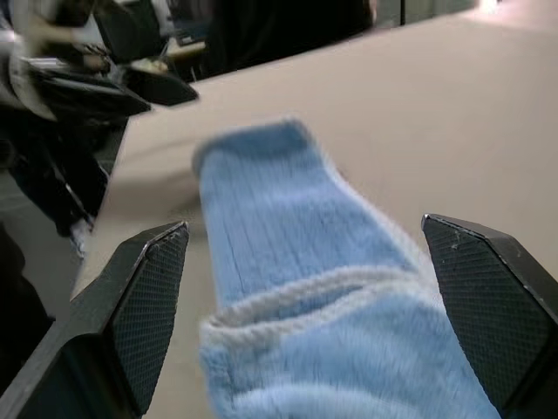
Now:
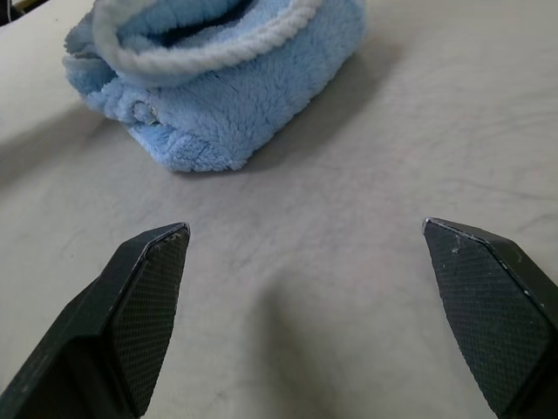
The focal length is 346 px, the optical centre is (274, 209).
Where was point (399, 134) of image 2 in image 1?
out of view
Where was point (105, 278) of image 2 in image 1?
on the gripper
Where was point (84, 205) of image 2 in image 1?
out of view
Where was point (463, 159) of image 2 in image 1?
out of view
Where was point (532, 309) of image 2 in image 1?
on the gripper
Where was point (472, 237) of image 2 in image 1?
on the gripper
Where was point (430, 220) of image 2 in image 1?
on the gripper
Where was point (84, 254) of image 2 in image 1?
out of view
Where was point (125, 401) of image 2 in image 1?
on the gripper
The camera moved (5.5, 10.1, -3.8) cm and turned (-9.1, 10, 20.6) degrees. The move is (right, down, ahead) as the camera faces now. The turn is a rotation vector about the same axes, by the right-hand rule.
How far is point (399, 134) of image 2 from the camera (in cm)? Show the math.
Match in image 1: out of view, so can't triangulate
Depth by eye ~ 14.4 cm
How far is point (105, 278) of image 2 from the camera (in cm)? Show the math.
Match in image 1: it moves with the camera, so can't triangulate
Depth by eye ~ 6.6 cm
